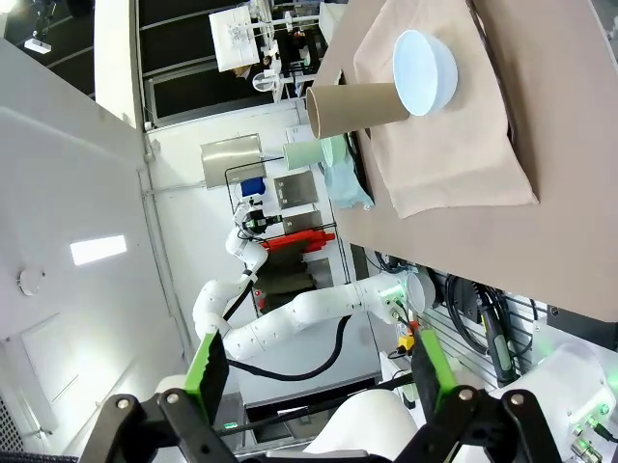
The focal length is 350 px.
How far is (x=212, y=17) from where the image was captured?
2.712 meters

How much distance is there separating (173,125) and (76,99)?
189.3 cm

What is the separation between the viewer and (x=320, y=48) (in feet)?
9.694

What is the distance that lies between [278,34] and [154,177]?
239.6cm

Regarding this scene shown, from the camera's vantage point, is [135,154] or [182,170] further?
[182,170]

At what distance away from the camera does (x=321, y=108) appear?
0.525 m

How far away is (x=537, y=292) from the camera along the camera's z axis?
34.7cm

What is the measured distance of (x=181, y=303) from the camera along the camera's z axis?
4.416m

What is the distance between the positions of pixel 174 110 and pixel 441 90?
4401mm

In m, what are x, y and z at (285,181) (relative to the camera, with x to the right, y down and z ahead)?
(-0.330, -0.728, 4.510)

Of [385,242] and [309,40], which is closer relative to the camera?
[385,242]

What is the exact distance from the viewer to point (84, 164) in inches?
94.47

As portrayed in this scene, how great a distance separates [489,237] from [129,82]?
4385 mm

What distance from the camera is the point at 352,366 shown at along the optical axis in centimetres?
459.7

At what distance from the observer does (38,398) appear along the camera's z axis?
1322 millimetres

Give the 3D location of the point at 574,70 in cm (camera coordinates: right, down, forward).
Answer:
(23.2, -14.7, 22.0)

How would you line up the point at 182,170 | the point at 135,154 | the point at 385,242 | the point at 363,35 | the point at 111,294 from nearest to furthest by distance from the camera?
the point at 363,35, the point at 385,242, the point at 111,294, the point at 135,154, the point at 182,170

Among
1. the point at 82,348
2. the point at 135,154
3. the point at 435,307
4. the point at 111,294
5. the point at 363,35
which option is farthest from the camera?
the point at 135,154

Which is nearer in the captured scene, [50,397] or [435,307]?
[435,307]

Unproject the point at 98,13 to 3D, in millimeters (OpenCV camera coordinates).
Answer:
(-2753, -2913, 3282)

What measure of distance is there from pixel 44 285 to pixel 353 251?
3604mm

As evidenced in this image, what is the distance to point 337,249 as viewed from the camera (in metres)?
4.623

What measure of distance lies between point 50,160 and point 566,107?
2.629 m
